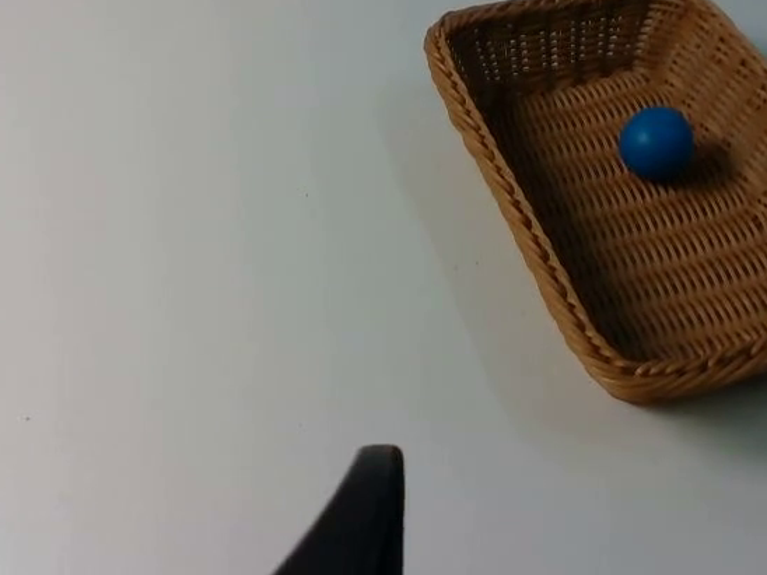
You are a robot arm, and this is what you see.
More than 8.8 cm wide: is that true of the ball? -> no
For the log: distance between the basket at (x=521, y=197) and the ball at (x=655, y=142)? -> 11.0 cm
